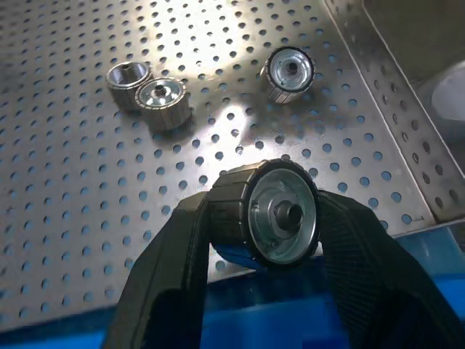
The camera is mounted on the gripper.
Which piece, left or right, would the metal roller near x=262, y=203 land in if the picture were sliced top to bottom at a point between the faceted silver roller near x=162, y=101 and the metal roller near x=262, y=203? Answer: Right
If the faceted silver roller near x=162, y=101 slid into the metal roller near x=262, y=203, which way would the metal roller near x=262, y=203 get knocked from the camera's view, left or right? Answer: Right
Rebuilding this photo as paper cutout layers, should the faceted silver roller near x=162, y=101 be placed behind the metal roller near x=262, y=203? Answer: Yes
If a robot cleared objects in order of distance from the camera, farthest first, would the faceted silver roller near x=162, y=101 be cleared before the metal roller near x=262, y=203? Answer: Yes
